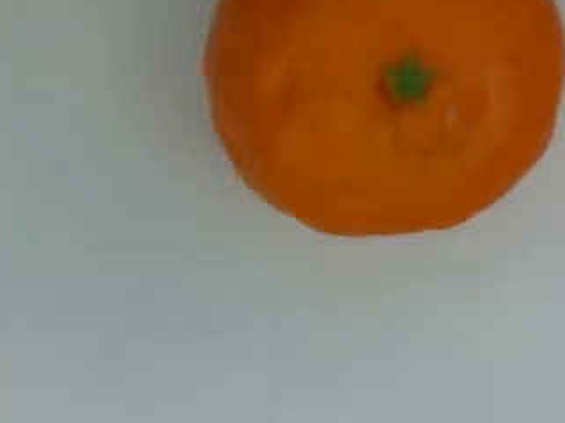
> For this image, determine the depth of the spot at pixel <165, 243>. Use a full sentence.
Measured from the camera, the spot at pixel <165, 243> is 26 centimetres away.
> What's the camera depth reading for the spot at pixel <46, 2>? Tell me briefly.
The spot at pixel <46, 2> sits 25 centimetres from the camera.
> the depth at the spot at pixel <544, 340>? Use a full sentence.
As far as I can tell, the spot at pixel <544, 340> is 26 centimetres from the camera.
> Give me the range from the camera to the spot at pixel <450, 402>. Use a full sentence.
The distance between the lens and the spot at pixel <450, 402> is 26 centimetres.
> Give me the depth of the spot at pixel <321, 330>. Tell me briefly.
The depth of the spot at pixel <321, 330> is 26 centimetres.
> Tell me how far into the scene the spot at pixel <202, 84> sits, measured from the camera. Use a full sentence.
Seen from the camera, the spot at pixel <202, 84> lies at a depth of 25 centimetres.
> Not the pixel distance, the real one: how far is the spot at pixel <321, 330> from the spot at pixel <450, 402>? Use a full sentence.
distance from the spot at pixel <321, 330> to the spot at pixel <450, 402> is roughly 4 centimetres
